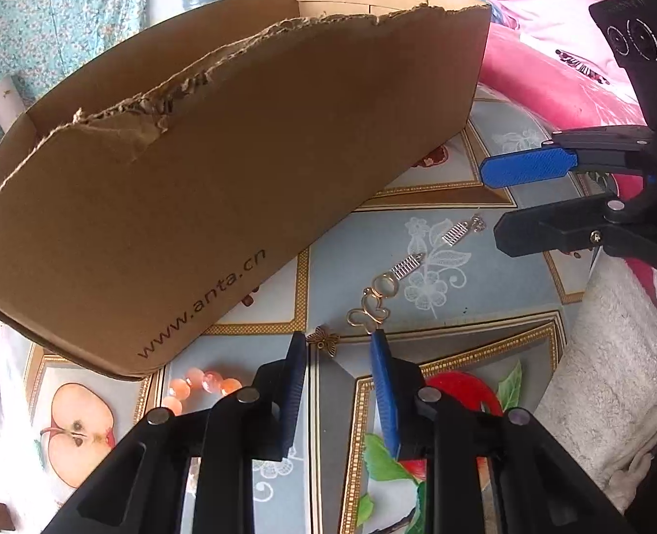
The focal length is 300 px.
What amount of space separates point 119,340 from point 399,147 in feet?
0.567

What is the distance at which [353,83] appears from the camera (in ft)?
0.334

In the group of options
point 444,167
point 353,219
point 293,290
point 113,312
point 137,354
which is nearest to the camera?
point 113,312

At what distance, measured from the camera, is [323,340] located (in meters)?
0.133

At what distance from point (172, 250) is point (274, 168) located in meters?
0.048

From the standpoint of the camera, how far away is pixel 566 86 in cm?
23.3

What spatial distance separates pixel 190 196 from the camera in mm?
86

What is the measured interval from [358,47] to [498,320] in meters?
0.138

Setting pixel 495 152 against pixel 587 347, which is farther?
pixel 495 152

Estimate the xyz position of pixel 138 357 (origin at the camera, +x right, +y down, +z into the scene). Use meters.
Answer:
(-0.086, 0.040, 0.110)

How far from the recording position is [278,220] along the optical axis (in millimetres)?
127

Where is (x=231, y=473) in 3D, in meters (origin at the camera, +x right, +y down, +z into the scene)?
(-0.022, 0.045, 0.052)

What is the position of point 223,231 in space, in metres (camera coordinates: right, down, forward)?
(-0.040, -0.013, 0.107)

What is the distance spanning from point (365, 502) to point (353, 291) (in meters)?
0.099

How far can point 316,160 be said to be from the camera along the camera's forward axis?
12.0cm

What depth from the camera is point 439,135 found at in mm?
190

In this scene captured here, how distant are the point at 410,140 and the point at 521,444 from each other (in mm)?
165

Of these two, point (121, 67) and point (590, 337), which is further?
point (121, 67)

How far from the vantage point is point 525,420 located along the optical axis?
0.057m

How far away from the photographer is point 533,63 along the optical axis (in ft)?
0.855

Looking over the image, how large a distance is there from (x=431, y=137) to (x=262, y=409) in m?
0.190

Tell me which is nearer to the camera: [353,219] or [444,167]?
[353,219]

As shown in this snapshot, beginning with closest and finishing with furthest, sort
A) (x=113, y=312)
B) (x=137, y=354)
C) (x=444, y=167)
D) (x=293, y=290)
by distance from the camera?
(x=113, y=312)
(x=137, y=354)
(x=293, y=290)
(x=444, y=167)
